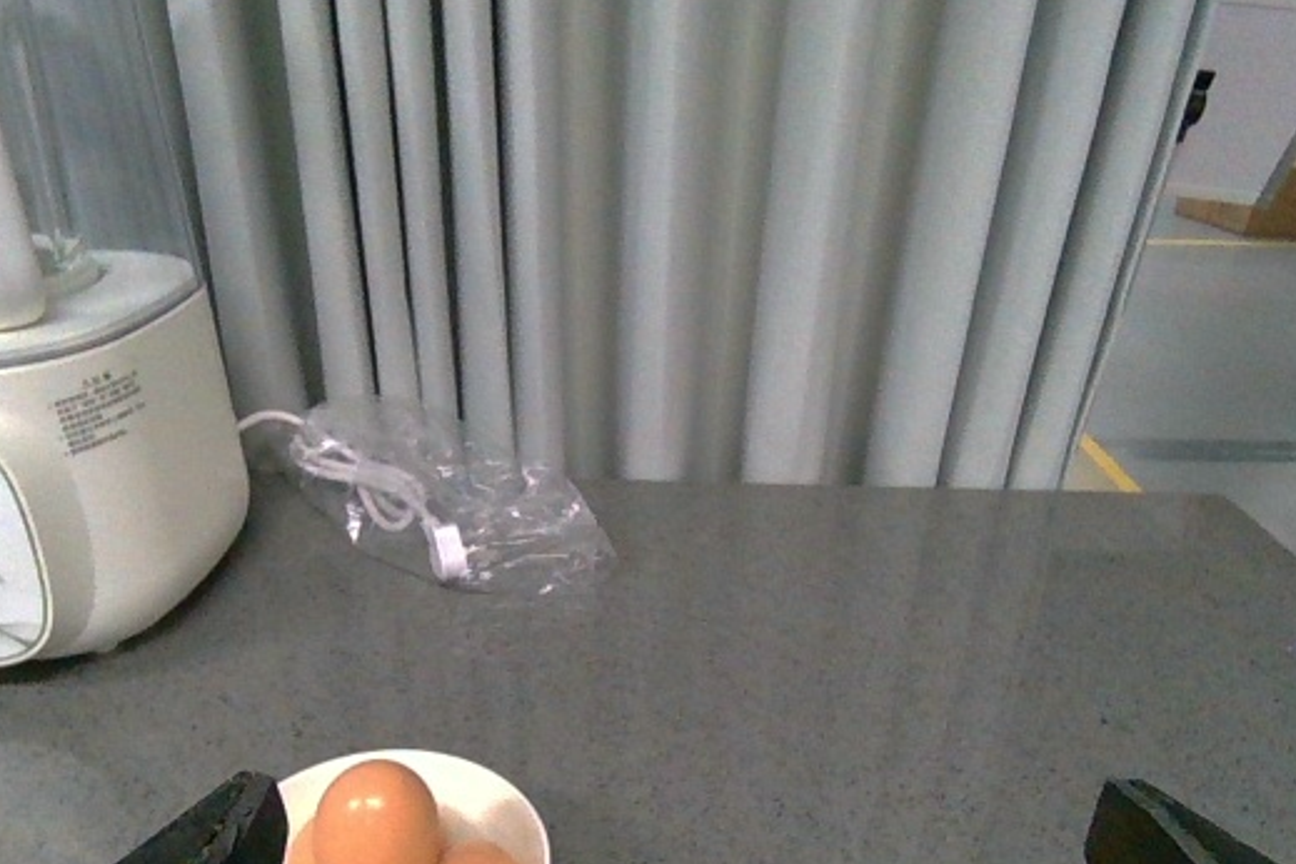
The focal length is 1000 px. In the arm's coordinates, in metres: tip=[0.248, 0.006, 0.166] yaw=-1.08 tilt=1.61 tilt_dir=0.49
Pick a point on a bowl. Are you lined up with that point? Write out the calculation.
Bowl: pixel (478, 805)
Spot straight below the gripper: below the picture
Offset right in the picture ≈ -0.057 m
Offset up in the picture ≈ 0.222 m
Picture right, in the arm's axes = (cos(yaw), sin(yaw)) = (cos(-1.08), sin(-1.08)) = (0.471, -0.882)
Picture up, in the arm's axes = (-sin(yaw), cos(yaw)) = (0.882, 0.471)
Move = offset right · picture right + offset up · picture up = -0.057 · (0.471, -0.882) + 0.222 · (0.882, 0.471) = (0.169, 0.155) m
Target = tip + move = (0.248, 0.006) + (0.169, 0.155) = (0.417, 0.161) m
Distance to move = √(0.169² + 0.155²) = 0.229 m
Lined up (within 0.02 m)? 0.229 ≥ 0.02, so no
